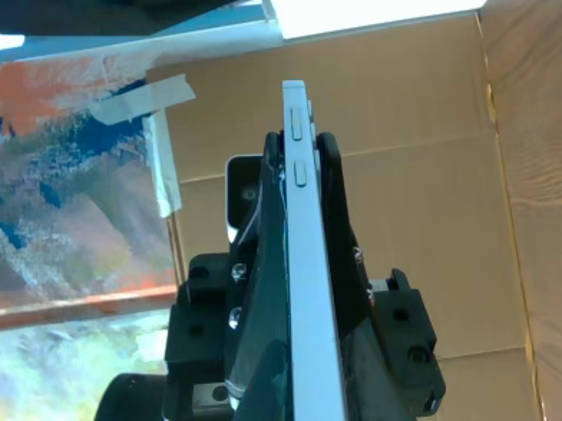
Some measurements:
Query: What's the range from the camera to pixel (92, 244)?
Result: 884 mm.
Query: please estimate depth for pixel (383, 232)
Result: 815 mm.
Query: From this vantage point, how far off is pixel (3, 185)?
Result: 899 mm.
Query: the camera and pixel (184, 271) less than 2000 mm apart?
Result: Yes.
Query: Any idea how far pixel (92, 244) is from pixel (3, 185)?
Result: 204 mm.
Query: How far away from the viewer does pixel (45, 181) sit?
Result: 890 mm.
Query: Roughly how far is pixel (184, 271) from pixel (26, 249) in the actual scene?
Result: 306 mm.
